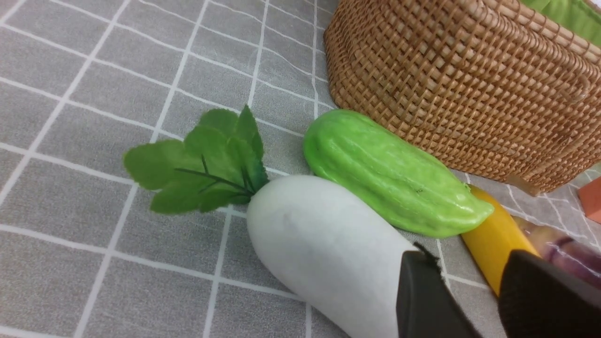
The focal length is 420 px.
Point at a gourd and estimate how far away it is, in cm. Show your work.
Position in the image: (358, 155)
Edge pixels: (311, 124), (471, 229)
Apparent span = √((471 − 311)² + (229 − 124)²) = 191 px
Actual span ≈ 13.0 cm
Depth = focal length × actual span ÷ apparent span = 420 × 13.0 ÷ 191 = 28.6 cm
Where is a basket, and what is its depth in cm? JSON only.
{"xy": [464, 72], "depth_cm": 28.9}
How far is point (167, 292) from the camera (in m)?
0.191
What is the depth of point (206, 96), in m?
0.285
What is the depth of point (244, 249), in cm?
22.4
